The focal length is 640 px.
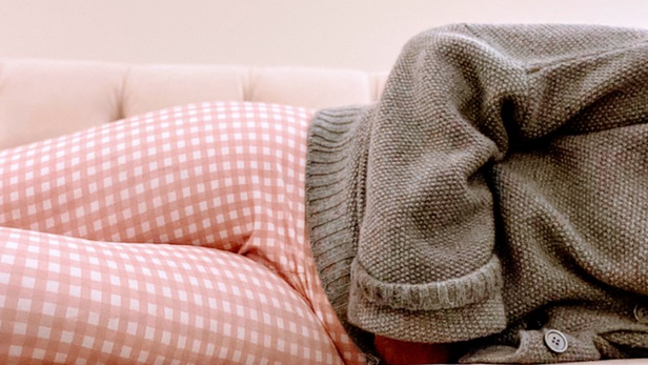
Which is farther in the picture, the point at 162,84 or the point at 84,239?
the point at 162,84

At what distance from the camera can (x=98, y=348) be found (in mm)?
572

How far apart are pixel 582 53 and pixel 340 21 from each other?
0.65m

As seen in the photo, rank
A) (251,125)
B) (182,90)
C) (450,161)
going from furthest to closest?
1. (182,90)
2. (251,125)
3. (450,161)

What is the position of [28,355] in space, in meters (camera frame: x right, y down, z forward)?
(-0.26, 0.15, 0.55)

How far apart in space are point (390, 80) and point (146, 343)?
398 millimetres

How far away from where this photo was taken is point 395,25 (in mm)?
1303

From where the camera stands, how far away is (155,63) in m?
1.26

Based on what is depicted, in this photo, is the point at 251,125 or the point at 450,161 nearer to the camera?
the point at 450,161

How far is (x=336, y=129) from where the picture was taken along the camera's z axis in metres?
0.83

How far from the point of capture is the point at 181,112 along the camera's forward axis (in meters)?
0.82

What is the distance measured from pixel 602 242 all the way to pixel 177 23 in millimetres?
918

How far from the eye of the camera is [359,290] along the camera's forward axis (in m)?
0.66

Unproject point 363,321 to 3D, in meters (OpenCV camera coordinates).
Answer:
(0.04, 0.14, 0.66)

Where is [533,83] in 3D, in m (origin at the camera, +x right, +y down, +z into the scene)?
(0.23, -0.11, 0.70)

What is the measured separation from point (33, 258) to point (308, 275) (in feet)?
0.98

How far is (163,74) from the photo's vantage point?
107 cm

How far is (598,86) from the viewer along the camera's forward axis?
697 mm

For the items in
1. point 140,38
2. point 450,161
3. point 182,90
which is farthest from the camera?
point 140,38

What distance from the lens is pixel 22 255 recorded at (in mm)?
575

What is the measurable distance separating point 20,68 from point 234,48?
415 millimetres

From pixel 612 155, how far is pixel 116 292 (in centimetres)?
53

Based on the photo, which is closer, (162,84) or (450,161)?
(450,161)
